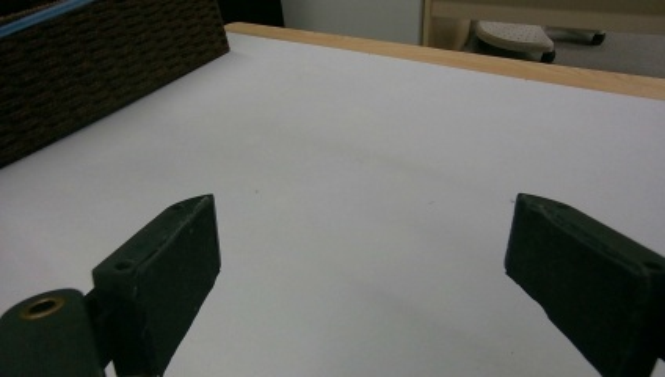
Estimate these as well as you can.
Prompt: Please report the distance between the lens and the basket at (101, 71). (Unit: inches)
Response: About 15.3 in.

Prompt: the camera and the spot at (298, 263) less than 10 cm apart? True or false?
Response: False.

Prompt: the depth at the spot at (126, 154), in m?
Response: About 0.344 m.

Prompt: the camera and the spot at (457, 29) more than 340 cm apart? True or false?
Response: False.

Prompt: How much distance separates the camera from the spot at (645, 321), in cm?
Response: About 6.3 cm.

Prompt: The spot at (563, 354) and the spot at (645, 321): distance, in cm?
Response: About 13.0 cm.

